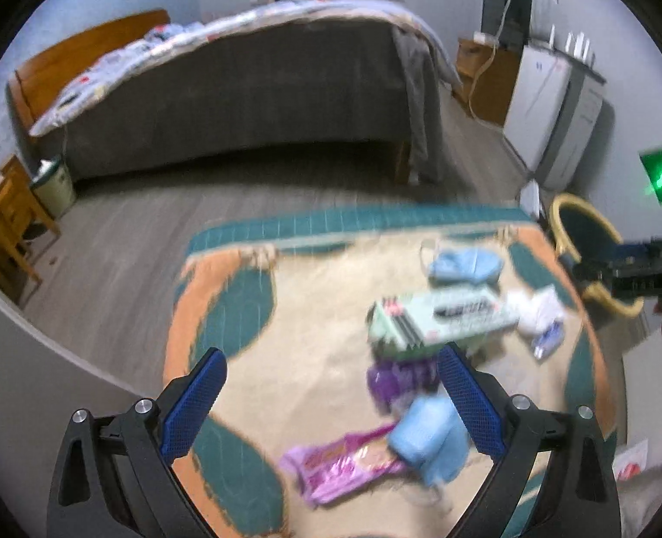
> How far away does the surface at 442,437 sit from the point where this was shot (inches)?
5.9 in.
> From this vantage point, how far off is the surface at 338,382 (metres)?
0.220 m.
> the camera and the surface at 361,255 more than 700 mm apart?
No.
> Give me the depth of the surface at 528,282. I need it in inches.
10.6 in.
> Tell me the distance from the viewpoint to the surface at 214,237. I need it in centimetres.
31.5 cm.
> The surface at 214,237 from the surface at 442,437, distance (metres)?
0.323 m.
